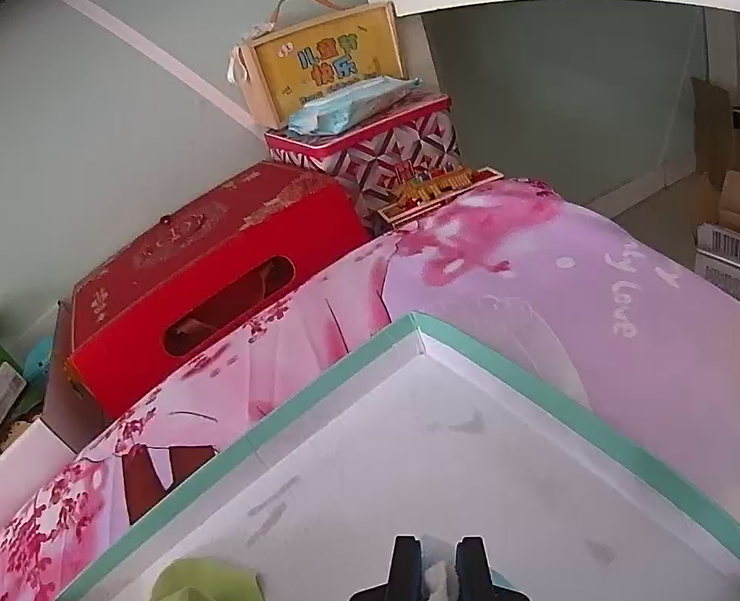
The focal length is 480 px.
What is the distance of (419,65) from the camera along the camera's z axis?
0.645 m

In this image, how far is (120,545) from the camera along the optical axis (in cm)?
22.3

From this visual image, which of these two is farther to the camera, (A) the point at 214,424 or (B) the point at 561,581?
(A) the point at 214,424

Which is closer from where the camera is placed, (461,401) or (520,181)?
(461,401)

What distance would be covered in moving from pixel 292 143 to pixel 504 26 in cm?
54.3

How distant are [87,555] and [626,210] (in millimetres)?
1347

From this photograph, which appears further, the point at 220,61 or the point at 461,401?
the point at 220,61

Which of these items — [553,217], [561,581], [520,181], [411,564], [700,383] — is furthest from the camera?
[520,181]

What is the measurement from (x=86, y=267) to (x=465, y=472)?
0.624 m

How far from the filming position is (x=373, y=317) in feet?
1.103

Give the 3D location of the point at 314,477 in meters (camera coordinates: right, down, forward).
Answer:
(-0.031, 0.093, 0.244)

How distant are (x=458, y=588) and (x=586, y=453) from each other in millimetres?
130

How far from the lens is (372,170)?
1.892ft

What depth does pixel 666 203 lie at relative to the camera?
116.6 cm

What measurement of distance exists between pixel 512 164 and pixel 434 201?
0.478 meters

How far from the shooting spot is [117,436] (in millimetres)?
345

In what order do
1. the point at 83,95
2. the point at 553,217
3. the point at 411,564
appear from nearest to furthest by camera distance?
the point at 411,564 → the point at 553,217 → the point at 83,95

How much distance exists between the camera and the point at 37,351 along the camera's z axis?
0.533m

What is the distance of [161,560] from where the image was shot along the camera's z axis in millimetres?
233

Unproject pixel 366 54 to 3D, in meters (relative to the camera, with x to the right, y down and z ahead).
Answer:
(-0.015, -0.346, 0.605)

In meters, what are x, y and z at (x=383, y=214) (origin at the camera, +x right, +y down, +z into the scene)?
(0.014, -0.105, 0.579)

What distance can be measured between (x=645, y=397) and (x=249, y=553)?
223mm

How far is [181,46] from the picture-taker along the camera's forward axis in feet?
1.877
